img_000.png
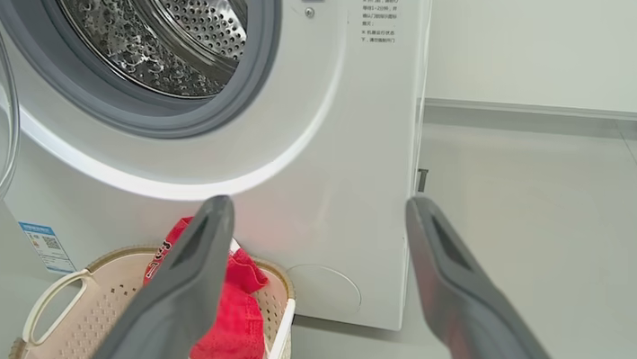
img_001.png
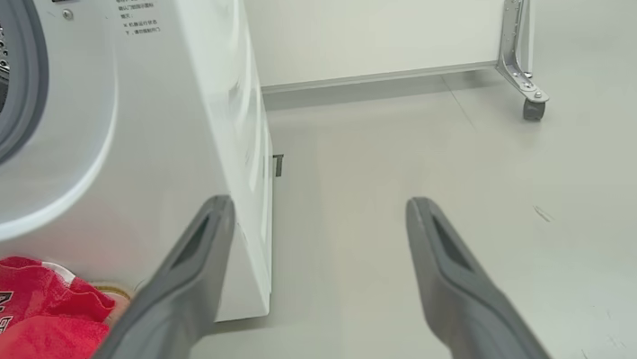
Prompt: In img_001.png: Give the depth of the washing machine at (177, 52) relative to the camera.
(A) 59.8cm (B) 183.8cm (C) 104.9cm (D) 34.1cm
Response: D

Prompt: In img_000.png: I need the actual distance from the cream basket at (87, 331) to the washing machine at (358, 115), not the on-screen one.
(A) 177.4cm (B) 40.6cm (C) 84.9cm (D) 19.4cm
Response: B

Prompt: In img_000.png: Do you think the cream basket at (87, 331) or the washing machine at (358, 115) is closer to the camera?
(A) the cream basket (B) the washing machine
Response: B

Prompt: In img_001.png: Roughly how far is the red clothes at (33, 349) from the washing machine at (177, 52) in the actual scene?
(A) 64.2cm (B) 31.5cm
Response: B

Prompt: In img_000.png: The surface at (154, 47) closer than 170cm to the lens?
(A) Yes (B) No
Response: A

